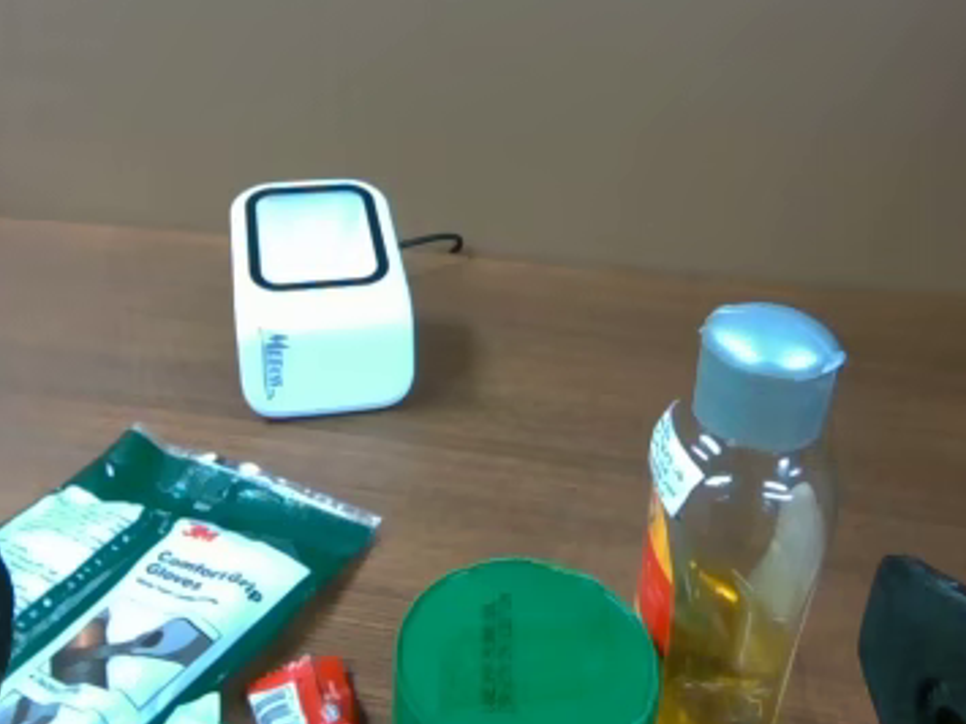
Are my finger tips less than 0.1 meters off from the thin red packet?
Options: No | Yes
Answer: No
